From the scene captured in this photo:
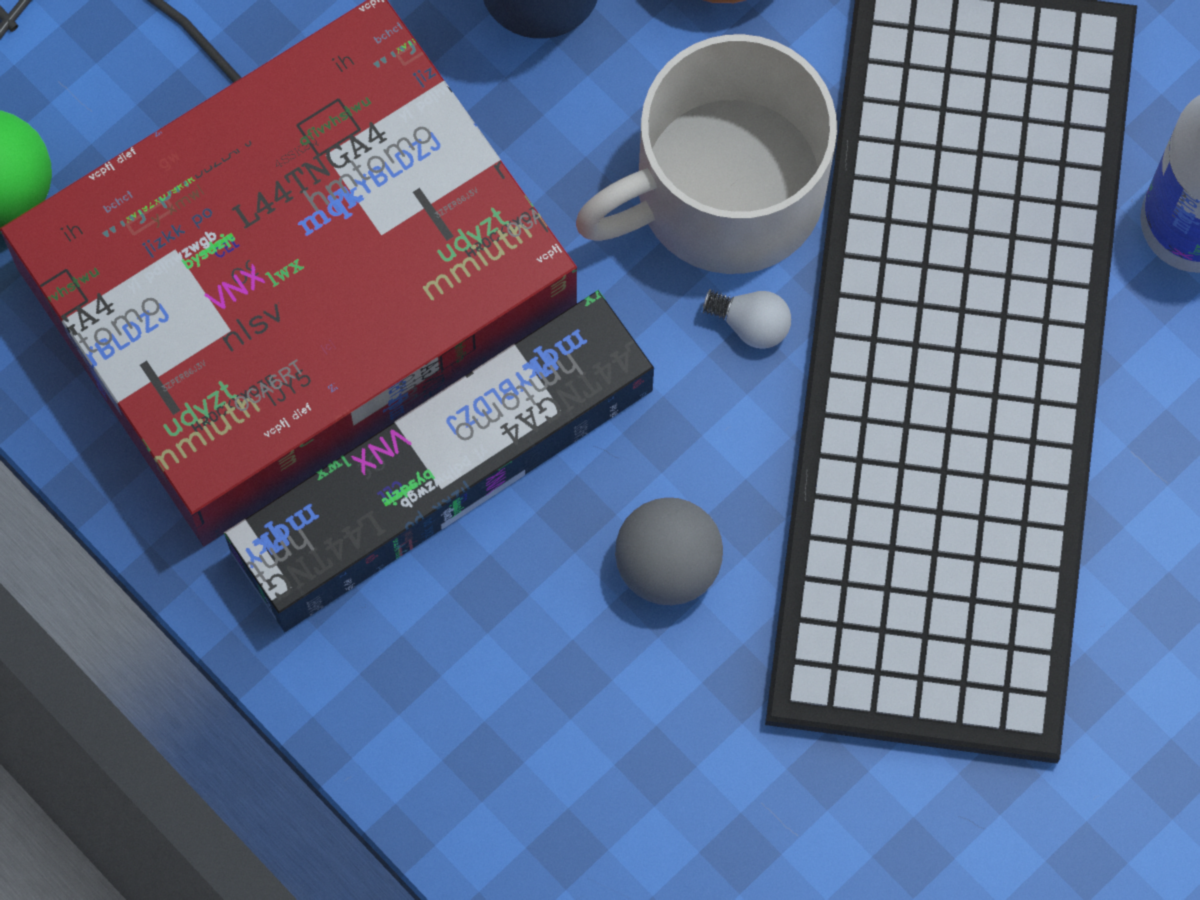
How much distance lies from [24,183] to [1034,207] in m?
0.456

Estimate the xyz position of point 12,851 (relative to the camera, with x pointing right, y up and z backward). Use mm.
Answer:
(-388, -265, -2556)

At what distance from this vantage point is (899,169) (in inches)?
69.52

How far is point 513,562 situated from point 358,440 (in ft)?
0.290

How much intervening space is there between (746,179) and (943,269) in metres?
0.100

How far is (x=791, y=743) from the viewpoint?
171.1cm

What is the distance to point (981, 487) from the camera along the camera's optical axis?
172.6cm

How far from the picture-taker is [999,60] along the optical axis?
178.1 cm

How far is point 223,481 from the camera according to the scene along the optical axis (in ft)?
5.514

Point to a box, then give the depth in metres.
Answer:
[440,460], 1.705 metres

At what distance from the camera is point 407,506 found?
1.699 m

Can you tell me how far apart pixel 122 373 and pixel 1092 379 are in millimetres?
433

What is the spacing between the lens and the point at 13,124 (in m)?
1.736

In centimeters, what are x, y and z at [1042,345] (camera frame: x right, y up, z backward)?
(20.0, 4.7, -174.7)

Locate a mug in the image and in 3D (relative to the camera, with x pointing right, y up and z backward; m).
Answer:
(727, 157), at (0.059, 0.135, -1.781)

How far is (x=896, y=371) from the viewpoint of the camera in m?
1.740
